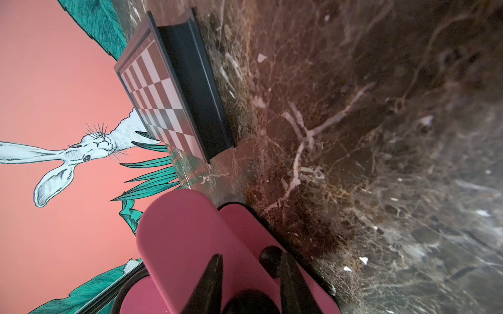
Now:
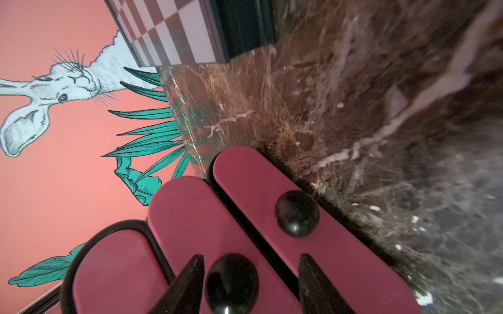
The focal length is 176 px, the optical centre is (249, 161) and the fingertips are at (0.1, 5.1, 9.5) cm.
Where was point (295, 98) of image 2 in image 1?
[249, 173]
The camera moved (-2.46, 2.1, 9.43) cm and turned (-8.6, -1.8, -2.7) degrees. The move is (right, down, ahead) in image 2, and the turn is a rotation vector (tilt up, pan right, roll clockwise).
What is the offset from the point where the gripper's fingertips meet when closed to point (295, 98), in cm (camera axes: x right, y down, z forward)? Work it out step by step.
Match in image 1: (249, 173)
Lens distortion: small, but non-square pixels can throw off triangulation
Depth ≈ 11.8 cm
Right of the camera ≈ 3.1 cm
Down from the camera ≈ -3.9 cm
From the fingertips = (right, down, depth) − fingertips = (3.1, -3.9, 11.8) − (0.1, 5.1, 9.5) = (3.0, -9.0, 2.3) cm
Between the fingers? no
